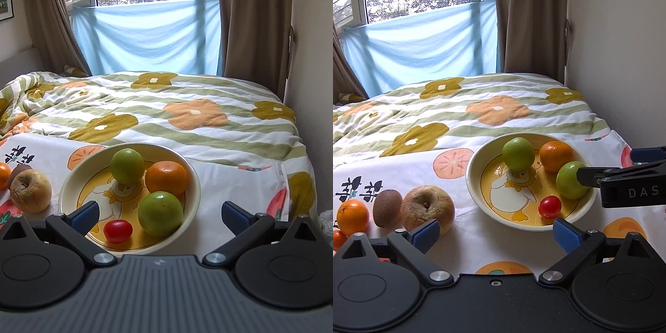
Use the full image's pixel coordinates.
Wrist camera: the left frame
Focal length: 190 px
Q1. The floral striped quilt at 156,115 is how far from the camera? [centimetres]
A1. 79.3 cm

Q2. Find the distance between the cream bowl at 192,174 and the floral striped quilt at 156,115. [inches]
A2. 23.0 in

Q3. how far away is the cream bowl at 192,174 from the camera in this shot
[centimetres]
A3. 26.2 cm

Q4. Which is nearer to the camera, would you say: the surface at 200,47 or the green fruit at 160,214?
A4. the green fruit at 160,214

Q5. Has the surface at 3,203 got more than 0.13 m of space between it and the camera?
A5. yes

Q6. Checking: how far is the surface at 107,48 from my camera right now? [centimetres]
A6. 137.9 cm

